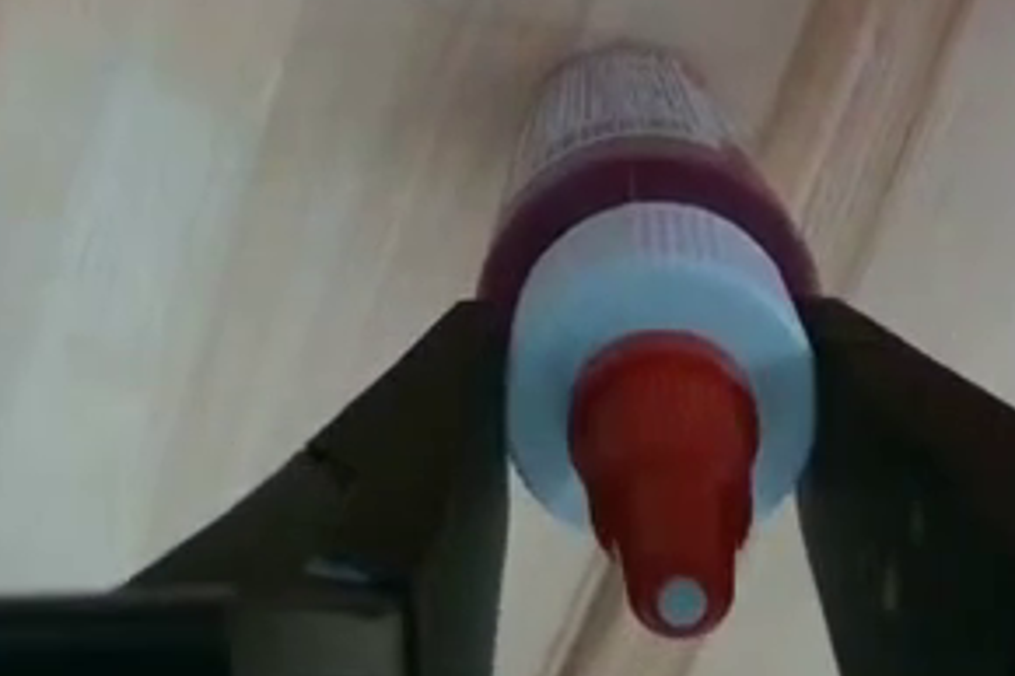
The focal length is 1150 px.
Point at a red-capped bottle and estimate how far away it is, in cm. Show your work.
Pixel: (649, 267)
Endpoints: (512, 341), (806, 341)
Apparent span = 806 - 512 = 294 px
Real span: about 2.4 cm
Depth = focal length * real span / apparent span = 1150 * 2.4 / 294 = 9.4 cm
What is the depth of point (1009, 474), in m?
0.07
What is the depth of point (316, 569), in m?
0.06
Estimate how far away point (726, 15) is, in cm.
18.0
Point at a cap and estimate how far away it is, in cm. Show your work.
Pixel: (663, 425)
Endpoints: (586, 485), (750, 485)
Apparent span = 750 - 586 = 164 px
Real span: about 1.2 cm
Depth = focal length * real span / apparent span = 1150 * 1.2 / 164 = 8.4 cm
